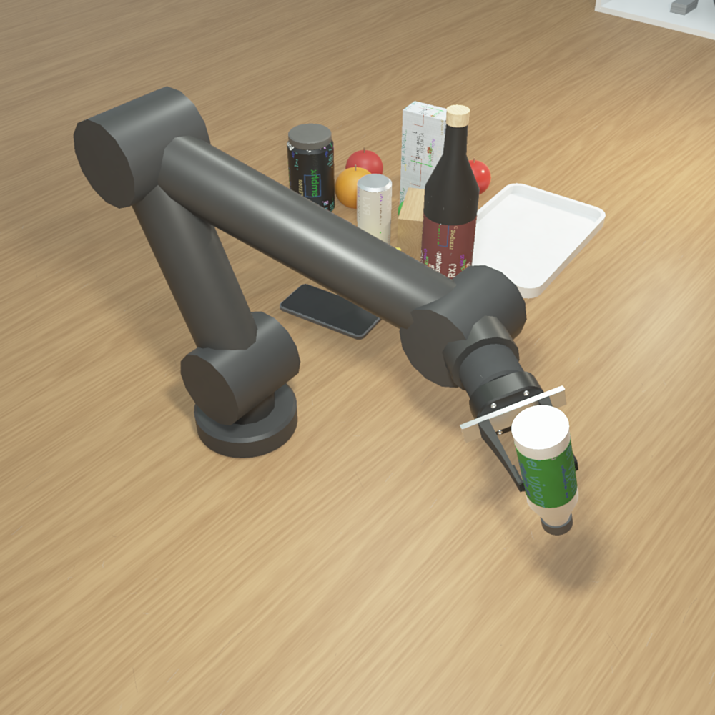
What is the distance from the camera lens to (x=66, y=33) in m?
2.163

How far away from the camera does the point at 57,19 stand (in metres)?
2.238

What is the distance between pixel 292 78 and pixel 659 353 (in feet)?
3.692

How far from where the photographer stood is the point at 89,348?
121.6cm

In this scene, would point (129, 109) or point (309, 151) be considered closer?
point (129, 109)

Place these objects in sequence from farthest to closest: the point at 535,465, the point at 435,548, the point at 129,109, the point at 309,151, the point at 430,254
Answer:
the point at 309,151 > the point at 430,254 > the point at 435,548 > the point at 129,109 > the point at 535,465

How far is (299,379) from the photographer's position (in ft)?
3.822

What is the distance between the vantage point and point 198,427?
1.060 metres

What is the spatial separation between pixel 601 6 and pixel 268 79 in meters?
0.954

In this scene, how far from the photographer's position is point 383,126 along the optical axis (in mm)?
1755

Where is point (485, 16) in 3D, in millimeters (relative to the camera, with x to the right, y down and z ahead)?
(337, -896, 2249)

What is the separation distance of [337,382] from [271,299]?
0.215 m

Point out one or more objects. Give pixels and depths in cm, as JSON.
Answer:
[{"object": "phone", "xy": [329, 311], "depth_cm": 126.7}, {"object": "jar", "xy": [312, 164], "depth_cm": 140.8}]

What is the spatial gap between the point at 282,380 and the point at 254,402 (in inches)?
1.88

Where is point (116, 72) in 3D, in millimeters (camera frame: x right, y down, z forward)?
(-555, -655, 1970)

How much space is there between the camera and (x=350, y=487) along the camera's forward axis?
1018 mm

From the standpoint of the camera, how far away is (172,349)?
1.213 m

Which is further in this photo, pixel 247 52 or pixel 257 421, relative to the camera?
pixel 247 52
